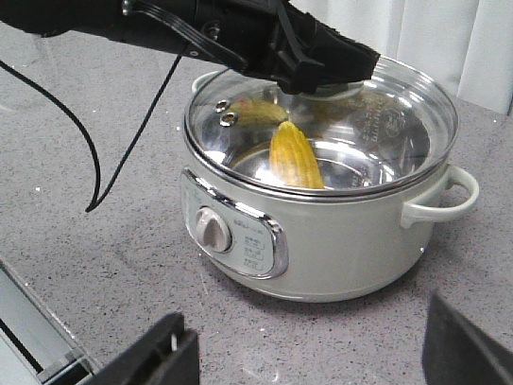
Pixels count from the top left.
Which direction, left or right, would you tug the pot at column 336, row 241 to get it farther from the middle of the image? Right.
For a grab at the centre of this view, which way would the grab be too far relative to the pot at column 336, row 241, left or right? Left.
